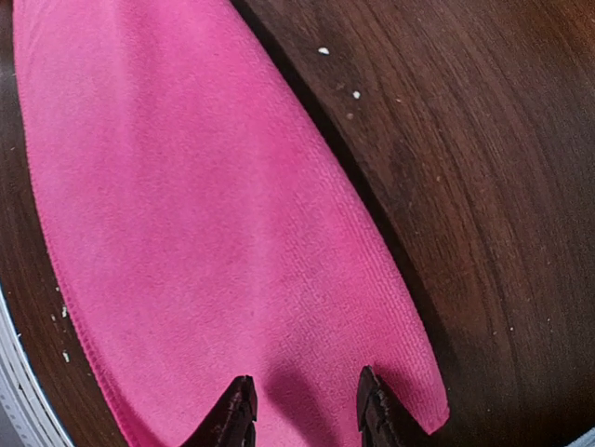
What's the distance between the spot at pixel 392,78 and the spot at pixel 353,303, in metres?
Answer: 0.079
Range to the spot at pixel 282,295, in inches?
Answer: 4.3
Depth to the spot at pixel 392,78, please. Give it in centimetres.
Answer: 10.0
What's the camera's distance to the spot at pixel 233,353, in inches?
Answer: 4.5
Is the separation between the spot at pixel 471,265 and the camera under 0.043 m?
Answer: no
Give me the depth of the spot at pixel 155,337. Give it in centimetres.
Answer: 12.4
